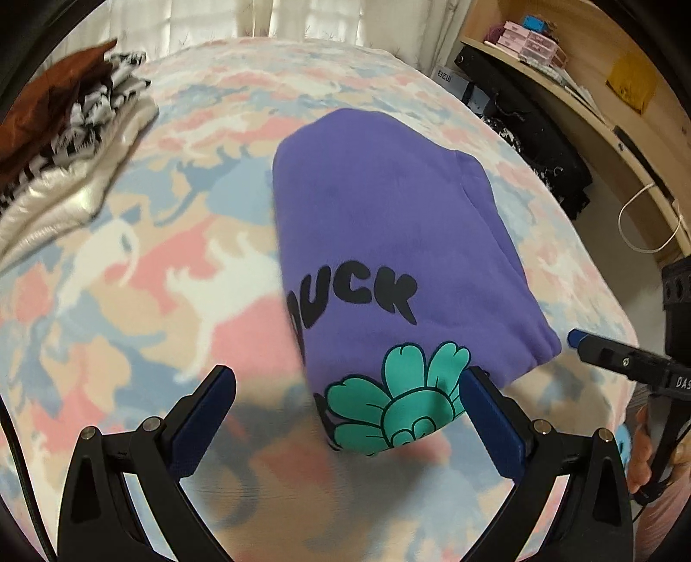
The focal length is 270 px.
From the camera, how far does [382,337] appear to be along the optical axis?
0.137 m

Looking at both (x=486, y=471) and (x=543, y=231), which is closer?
(x=486, y=471)

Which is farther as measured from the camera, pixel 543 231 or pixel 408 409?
pixel 543 231

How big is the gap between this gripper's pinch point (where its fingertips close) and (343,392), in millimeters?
19

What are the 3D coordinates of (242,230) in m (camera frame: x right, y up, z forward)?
(-0.100, 0.061, 0.241)

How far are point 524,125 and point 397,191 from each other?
92.6 cm

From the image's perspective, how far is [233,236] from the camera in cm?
23.5

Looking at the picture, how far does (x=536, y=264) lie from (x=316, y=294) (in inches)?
13.13

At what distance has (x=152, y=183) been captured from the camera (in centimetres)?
24.8

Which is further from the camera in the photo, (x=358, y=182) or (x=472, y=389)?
(x=358, y=182)

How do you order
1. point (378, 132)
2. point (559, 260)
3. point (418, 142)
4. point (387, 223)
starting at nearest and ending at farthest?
point (387, 223) → point (378, 132) → point (418, 142) → point (559, 260)

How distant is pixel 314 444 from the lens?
161mm

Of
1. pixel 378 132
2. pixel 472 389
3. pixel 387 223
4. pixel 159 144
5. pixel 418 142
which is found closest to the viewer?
pixel 472 389

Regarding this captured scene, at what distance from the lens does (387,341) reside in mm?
136

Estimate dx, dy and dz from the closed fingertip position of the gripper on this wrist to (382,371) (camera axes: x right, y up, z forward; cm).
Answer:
(2.0, -0.5, 0.1)

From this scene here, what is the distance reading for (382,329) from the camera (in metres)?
0.139

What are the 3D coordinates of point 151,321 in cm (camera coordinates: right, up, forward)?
(-16.0, -2.4, 17.8)

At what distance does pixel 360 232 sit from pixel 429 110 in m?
0.534

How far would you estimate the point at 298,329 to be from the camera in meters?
0.163

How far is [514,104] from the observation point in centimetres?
62.7

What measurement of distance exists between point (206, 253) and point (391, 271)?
0.172m

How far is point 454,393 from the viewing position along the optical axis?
12.8 cm

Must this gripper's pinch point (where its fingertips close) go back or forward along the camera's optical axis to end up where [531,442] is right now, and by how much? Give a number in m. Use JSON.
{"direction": "back", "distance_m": 0.076}

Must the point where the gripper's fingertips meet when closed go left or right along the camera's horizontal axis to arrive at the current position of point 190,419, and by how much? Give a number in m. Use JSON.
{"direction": "left", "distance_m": 0.048}

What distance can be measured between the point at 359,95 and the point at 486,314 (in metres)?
0.528

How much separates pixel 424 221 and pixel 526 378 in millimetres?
195

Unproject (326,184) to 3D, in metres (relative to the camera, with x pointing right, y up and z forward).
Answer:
(-0.013, 0.077, 0.176)
